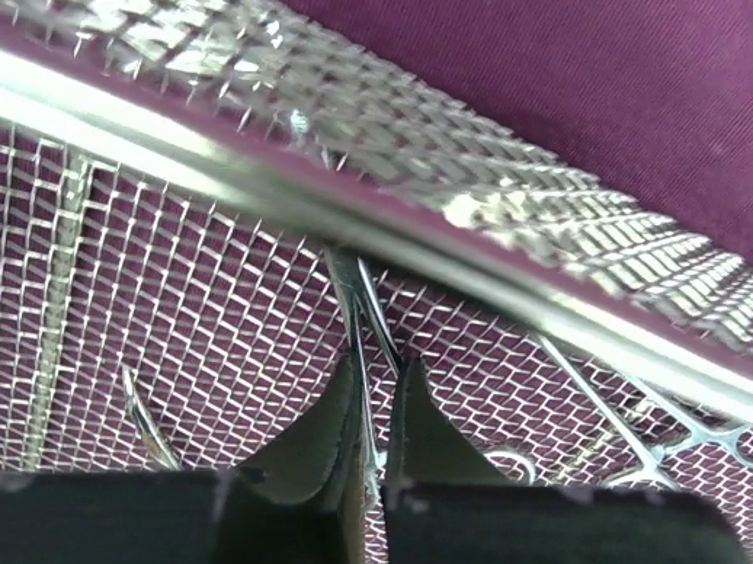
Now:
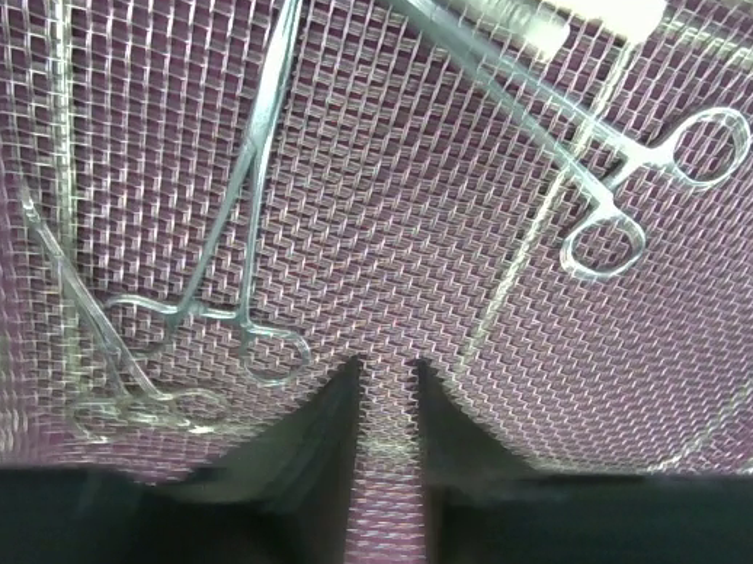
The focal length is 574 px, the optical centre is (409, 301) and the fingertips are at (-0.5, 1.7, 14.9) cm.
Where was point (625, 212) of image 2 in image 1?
[667, 475]
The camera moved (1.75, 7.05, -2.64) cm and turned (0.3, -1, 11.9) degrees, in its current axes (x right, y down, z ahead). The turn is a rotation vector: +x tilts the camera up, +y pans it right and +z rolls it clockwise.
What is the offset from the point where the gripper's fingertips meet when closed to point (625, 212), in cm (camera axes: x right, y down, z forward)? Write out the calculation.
Same point in image 1: (667, 475)
Lens distortion: small
With the camera's turn undone = (667, 475) rotated by (-0.3, 1, -11.9) degrees = (711, 421)
Shift in y = 421 − 212 = 209 px
Pixels from centre = 421 − 301 = 120 px
Depth = (focal length × move down − pixels from centre × move ahead) / shift = (574 × 7.05 − 120 × (-2.64)) / 209 = (4046.7 − (-316.8)) / 209 = 4363.5 / 209 = 20.9 cm
Right of the camera = (x − centre x) × depth / focal length = (625 − 409) × 20.9 / 574 = 7.9 cm
Down from the camera = (y − centre y) × depth / focal length = (212 − 301) × 20.9 / 574 = -3.2 cm
From the fingertips = (right, down, depth) − fingertips = (7.9, -3.2, 20.9) − (-0.5, 1.7, 14.9) = (8.4, -4.9, 6.0) cm
Between the fingers? no
